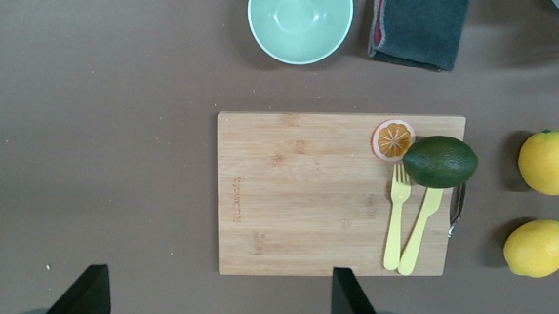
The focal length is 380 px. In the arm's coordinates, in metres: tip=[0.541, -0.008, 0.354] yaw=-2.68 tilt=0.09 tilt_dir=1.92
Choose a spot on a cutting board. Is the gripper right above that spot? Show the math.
Cutting board: at (303, 183)
Going straight down, the gripper lands at: (240, 131)
Gap right in the picture ≈ 0.086 m
Gap up in the picture ≈ -0.075 m
Picture right, in the arm's axes = (cos(yaw), sin(yaw)) = (cos(-2.68), sin(-2.68)) = (-0.895, -0.445)
Picture up, in the arm's axes = (-sin(yaw), cos(yaw)) = (0.445, -0.895)
Move = gap right · picture right + gap up · picture up = 0.086 · (-0.895, -0.445) + (-0.075) · (0.445, -0.895) = (-0.110, 0.029) m
Target = tip + move = (0.541, -0.008) + (-0.110, 0.029) = (0.431, 0.021) m
Distance to move = √((-0.110)² + 0.029²) = 0.114 m
Lined up (within 0.02 m)? 0.114 ≥ 0.02, so no
